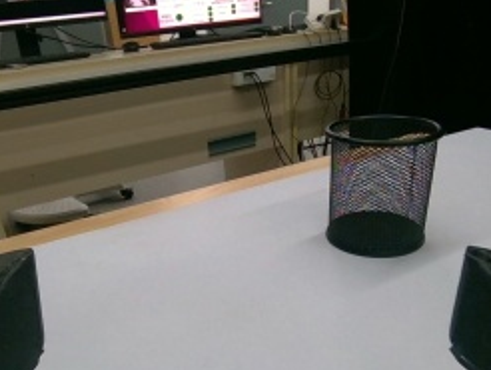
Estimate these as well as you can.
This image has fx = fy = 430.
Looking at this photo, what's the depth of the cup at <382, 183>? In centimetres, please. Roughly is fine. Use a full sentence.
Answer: Looking through the camera, the cup at <382, 183> is about 33 cm away.
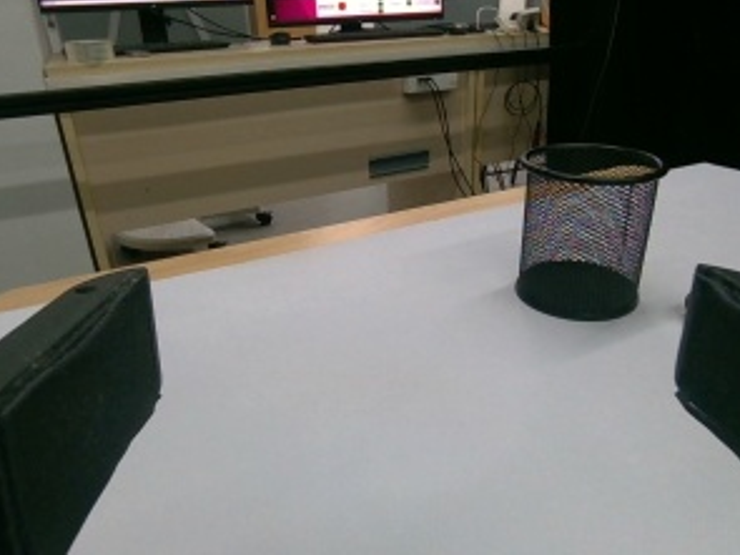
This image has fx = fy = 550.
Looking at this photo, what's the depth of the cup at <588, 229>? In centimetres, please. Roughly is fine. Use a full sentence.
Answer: Looking through the camera, the cup at <588, 229> is about 33 cm away.
